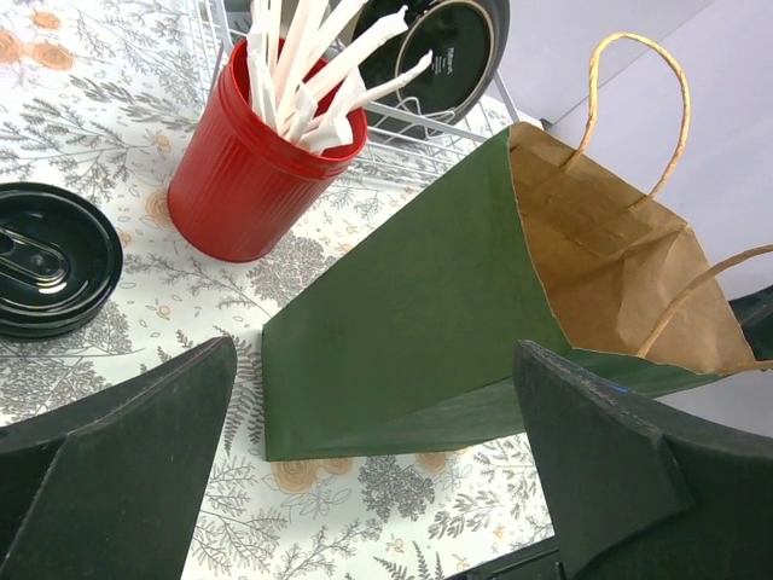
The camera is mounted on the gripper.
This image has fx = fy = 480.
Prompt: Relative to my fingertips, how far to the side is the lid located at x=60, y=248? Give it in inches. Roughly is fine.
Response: 8 in left

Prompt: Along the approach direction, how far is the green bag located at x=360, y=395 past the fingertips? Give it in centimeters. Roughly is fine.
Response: 5 cm

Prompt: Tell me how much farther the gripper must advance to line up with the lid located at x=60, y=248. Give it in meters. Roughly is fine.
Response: 0.13 m

